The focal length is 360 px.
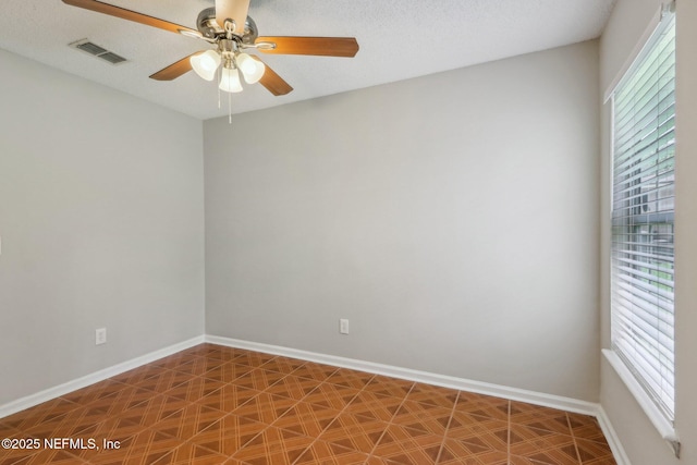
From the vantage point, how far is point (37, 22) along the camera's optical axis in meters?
2.02

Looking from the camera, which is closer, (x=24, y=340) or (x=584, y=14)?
(x=584, y=14)

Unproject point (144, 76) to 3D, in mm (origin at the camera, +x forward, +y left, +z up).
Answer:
(2746, 1570, 1197)

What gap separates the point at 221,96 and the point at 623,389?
3.44 meters

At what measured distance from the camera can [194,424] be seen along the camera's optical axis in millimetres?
2189

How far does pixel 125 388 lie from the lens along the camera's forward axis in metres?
2.71

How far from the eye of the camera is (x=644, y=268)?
5.25 ft

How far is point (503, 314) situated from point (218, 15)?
8.00 feet

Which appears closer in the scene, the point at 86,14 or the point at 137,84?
the point at 86,14

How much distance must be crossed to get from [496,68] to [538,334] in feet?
6.12

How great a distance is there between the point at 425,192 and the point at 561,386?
5.25 feet

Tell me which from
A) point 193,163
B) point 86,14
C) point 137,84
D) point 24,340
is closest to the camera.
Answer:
point 86,14

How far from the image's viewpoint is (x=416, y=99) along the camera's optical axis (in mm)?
2762

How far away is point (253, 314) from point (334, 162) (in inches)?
66.4

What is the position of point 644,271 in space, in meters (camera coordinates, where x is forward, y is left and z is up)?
(1.60, -1.32, -0.18)

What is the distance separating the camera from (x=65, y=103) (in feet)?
8.67

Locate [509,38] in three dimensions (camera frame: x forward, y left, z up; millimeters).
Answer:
(2227, -1001, 1208)

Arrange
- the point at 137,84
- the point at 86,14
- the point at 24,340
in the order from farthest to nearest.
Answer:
the point at 137,84, the point at 24,340, the point at 86,14

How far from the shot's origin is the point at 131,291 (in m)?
3.09

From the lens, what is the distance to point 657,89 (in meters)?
1.44

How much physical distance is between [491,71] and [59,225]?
330 cm

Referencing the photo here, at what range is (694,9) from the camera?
42.4 inches
